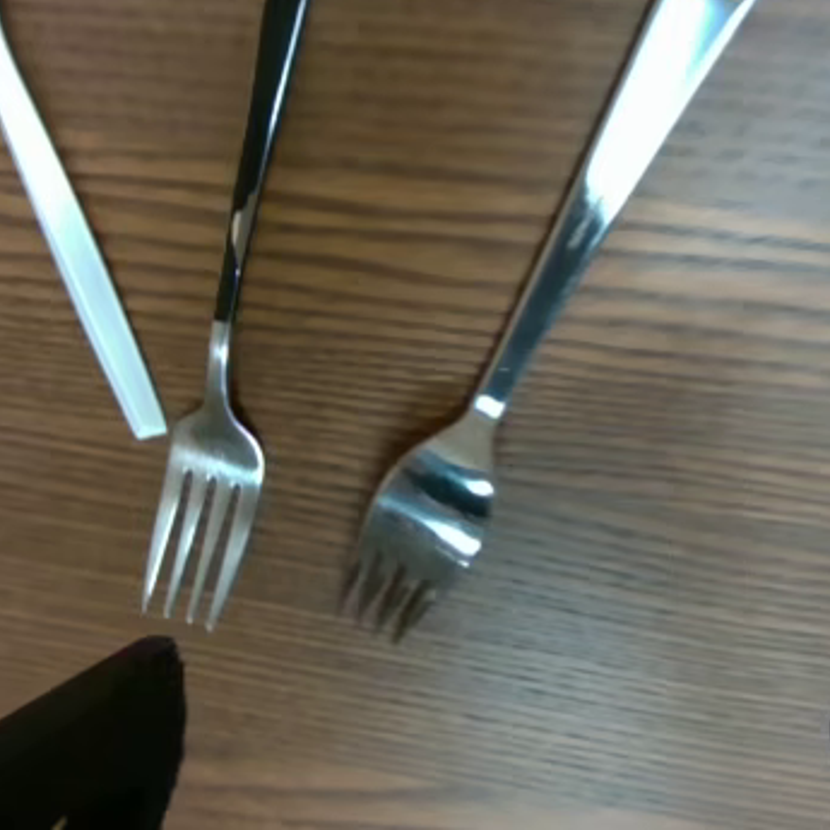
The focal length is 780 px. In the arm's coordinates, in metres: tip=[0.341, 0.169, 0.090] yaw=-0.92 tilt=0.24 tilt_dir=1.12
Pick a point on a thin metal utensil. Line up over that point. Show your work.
Thin metal utensil: pixel (429, 513)
Where the gripper would land: (554, 445)
Gap right in the image ≈ -0.029 m
Gap up in the image ≈ -0.017 m
Image right, in the arm's axes = (cos(yaw), sin(yaw)) = (cos(-0.92), sin(-0.92)) = (0.606, -0.796)
Image up, in the arm's axes = (-sin(yaw), cos(yaw)) = (0.796, 0.606)
Move = gap right · image right + gap up · image up = -0.029 · (0.606, -0.796) + (-0.017) · (0.796, 0.606) = (-0.031, 0.013) m
New position = tip + move = (0.341, 0.169) + (-0.031, 0.013) = (0.310, 0.182) m
Distance to move = √((-0.031)² + 0.013²) = 0.034 m
Lined up to begin with (within 0.02 m)? 0.034 ≥ 0.02, so no
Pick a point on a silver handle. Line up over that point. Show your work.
Silver handle: pixel (638, 104)
Where the gripper would land: (554, 445)
Gap right in the image ≈ 0.017 m
Gap up in the image ≈ 0.076 m
Image right, in the arm's axes = (cos(yaw), sin(yaw)) = (cos(-0.92), sin(-0.92)) = (0.606, -0.796)
Image up, in the arm's axes = (-sin(yaw), cos(yaw)) = (0.796, 0.606)
Move = gap right · image right + gap up · image up = 0.017 · (0.606, -0.796) + 0.076 · (0.796, 0.606) = (0.071, 0.033) m
New position = tip + move = (0.341, 0.169) + (0.071, 0.033) = (0.412, 0.202) m
Distance to move = √(0.071² + 0.033²) = 0.078 m
Lined up to begin with (within 0.02 m)? 0.078 ≥ 0.02, so no
